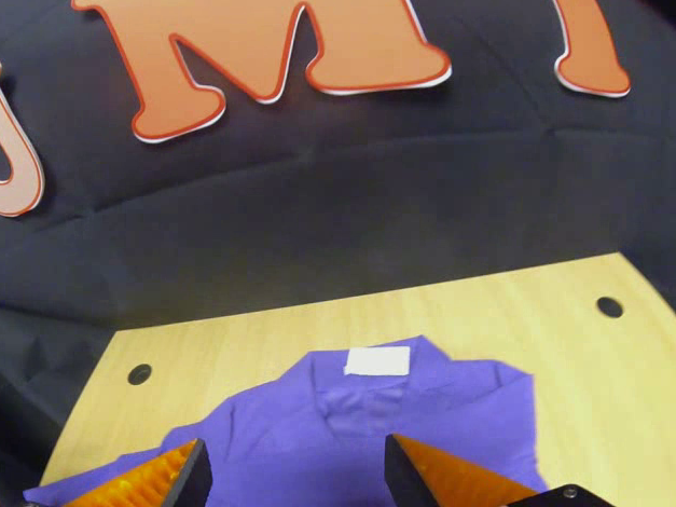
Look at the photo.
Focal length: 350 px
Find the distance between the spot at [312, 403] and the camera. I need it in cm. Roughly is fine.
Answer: 40 centimeters
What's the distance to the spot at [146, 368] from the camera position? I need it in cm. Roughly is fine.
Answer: 53 centimeters
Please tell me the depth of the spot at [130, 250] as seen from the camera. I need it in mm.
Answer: 460 millimeters
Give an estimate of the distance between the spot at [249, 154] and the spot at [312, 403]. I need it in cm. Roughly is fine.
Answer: 36 centimeters
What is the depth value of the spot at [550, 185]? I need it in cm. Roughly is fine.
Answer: 44 centimeters
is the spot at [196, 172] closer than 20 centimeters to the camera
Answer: no
